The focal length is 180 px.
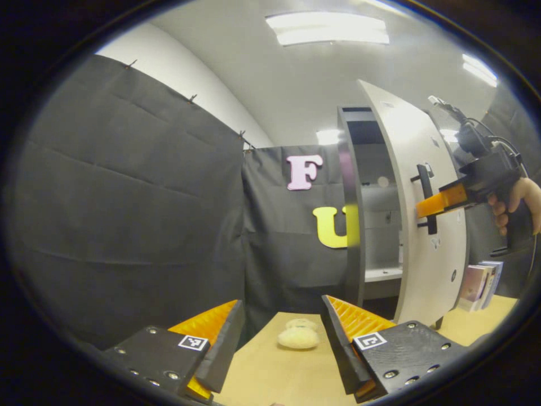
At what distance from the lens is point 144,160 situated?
0.30m

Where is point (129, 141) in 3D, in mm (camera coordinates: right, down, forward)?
(-291, -143, 265)

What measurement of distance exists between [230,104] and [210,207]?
2.045 feet

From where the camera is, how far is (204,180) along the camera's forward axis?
438mm

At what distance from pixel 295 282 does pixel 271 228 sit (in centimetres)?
19.6

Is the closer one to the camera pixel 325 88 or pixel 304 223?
pixel 304 223

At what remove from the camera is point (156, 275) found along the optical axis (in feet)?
0.97

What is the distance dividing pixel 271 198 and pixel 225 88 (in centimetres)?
70.4

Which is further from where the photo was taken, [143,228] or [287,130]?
[287,130]

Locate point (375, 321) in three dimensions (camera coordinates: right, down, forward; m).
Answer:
(0.065, 0.084, 0.074)

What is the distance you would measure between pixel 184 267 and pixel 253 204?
10.83 inches

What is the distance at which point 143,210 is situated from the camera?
298 mm

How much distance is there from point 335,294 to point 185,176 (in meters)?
0.55

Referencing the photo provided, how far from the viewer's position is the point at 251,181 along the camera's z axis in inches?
20.98

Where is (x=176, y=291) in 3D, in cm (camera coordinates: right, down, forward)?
(-21.7, 22.9, 32.5)

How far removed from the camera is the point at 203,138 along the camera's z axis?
17.36 inches

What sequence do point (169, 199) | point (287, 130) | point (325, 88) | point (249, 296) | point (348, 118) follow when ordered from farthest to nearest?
1. point (287, 130)
2. point (325, 88)
3. point (249, 296)
4. point (169, 199)
5. point (348, 118)

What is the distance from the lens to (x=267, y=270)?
19.27 inches

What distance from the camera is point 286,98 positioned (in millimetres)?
839

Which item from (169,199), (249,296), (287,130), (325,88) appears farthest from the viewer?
(287,130)

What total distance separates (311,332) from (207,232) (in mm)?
347

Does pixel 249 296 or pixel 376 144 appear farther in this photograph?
pixel 249 296

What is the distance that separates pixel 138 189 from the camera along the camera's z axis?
0.952 ft
